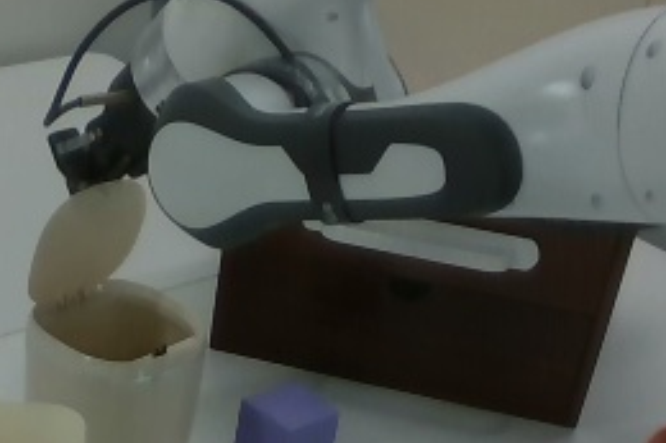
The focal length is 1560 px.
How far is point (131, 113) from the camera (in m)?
1.09
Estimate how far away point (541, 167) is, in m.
0.79
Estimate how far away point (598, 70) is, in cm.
77.3
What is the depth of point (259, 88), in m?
0.93
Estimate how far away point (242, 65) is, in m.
0.99
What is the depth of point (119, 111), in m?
1.10
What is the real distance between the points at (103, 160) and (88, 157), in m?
0.03
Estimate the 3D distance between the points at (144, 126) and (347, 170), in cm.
27.3
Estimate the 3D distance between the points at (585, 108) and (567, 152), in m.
0.02
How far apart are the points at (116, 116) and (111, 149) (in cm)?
4.5
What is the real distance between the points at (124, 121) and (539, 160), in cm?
38.1
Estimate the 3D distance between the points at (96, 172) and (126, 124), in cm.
9.1
